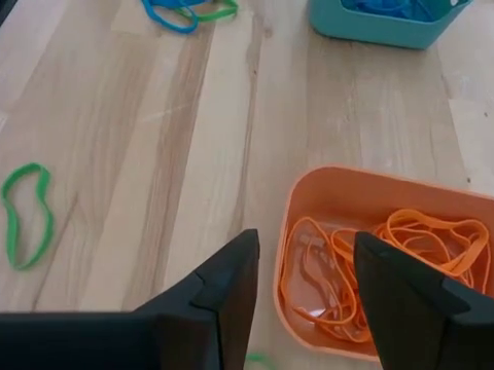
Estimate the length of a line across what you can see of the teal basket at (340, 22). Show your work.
Actual size ≈ 13.1 cm
Opposite edges: (312, 24), (448, 24)
Apparent size = 448 - 312 = 136 px
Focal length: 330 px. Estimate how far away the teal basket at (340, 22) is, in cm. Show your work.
Distance = focal length · actual size / apparent size = 330 · 13.1 / 136 = 31.8 cm
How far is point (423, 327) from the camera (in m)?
0.067
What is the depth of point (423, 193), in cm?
20.9
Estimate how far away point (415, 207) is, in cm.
21.8
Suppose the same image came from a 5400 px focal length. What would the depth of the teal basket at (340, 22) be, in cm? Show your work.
Distance = focal length · actual size / apparent size = 5400 · 13.1 / 136 = 520.1 cm
